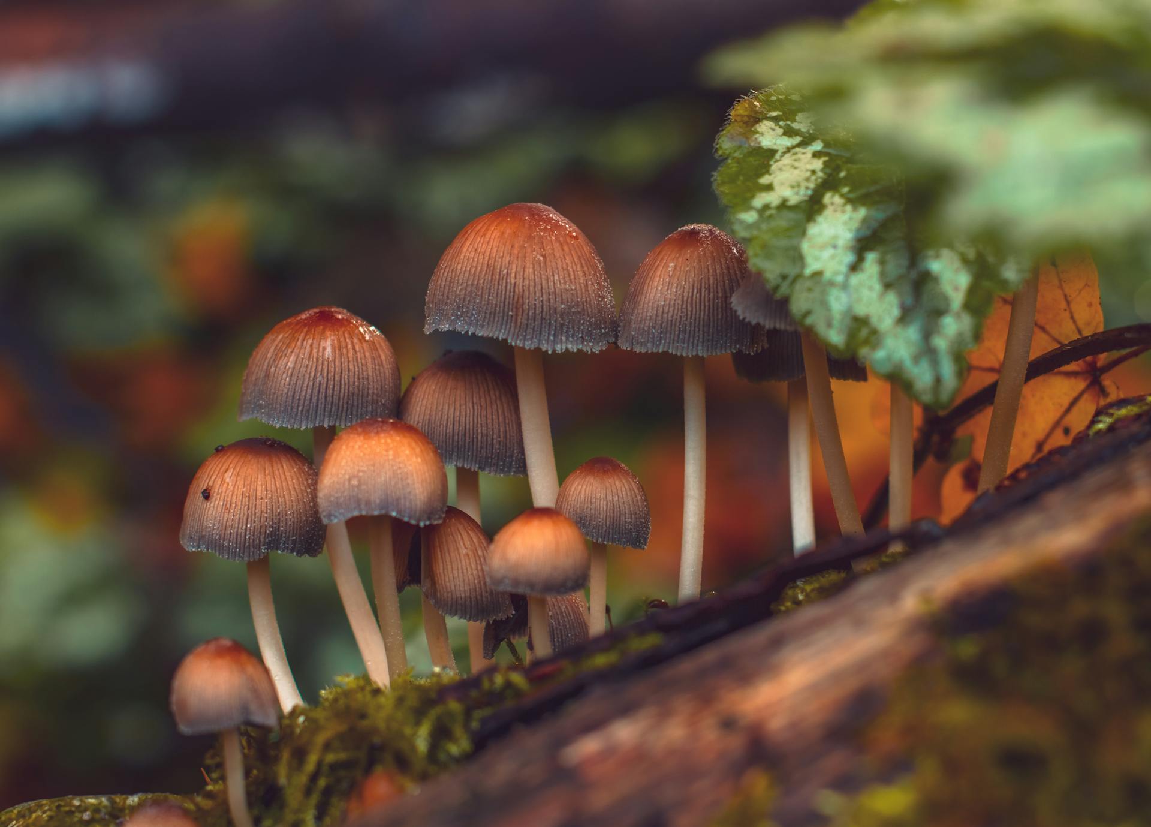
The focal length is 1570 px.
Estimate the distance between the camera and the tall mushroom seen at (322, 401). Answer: About 8.2 in.
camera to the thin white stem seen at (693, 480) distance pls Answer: Around 8.6 in.
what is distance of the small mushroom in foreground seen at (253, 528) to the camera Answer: Somewhere near 8.0 in.
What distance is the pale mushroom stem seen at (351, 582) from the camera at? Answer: Maybe 8.5 in.
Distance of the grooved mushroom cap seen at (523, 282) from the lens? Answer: About 8.2 in from the camera.
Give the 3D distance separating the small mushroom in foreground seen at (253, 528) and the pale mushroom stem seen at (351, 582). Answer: Somewhere around 0.7 in.
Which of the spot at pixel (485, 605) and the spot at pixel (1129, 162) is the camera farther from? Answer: My answer is the spot at pixel (485, 605).
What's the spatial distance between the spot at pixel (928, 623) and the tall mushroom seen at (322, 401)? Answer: Around 3.5 in.
